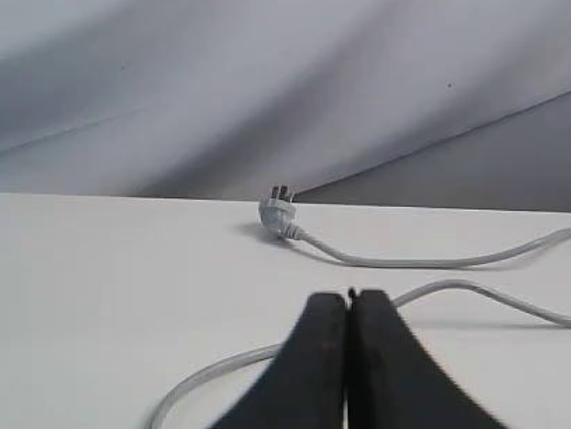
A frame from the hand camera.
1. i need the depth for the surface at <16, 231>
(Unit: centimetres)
67.6 cm.
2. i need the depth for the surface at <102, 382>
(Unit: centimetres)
46.6 cm.
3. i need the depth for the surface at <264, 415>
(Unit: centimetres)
7.8 cm.
